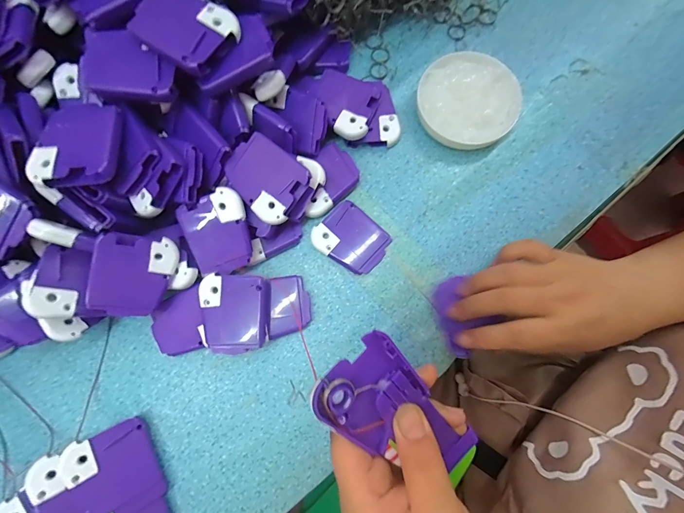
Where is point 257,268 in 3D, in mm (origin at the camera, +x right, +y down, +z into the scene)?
(-75, 11, 278)

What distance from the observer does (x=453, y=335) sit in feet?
0.846

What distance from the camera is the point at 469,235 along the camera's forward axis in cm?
28.0

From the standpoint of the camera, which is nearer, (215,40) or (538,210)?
(215,40)

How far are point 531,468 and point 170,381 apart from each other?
0.967 feet

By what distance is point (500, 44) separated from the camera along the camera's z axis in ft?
1.040

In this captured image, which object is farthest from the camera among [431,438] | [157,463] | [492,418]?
[492,418]

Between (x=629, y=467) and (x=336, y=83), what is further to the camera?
(x=336, y=83)

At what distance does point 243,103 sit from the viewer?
0.253 m

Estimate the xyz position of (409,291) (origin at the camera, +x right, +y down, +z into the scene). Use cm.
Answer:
(5.9, 3.0, 27.2)

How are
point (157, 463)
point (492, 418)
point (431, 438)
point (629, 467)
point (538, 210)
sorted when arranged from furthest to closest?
1. point (492, 418)
2. point (538, 210)
3. point (157, 463)
4. point (629, 467)
5. point (431, 438)

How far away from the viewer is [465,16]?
31.8cm

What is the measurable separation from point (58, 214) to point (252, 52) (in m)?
0.184

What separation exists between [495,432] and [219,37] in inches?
16.29

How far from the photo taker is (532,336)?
22.7 centimetres

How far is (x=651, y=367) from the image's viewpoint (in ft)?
0.750

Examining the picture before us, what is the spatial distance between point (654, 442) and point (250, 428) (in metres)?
0.284

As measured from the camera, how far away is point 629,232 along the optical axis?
3.695 ft

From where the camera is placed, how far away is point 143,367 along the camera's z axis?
26.7 cm

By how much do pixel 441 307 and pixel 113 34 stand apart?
1.054 feet

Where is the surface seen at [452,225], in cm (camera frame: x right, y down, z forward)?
(10.0, -2.8, 28.3)

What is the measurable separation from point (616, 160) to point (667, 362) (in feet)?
0.587

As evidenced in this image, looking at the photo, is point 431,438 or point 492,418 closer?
point 431,438
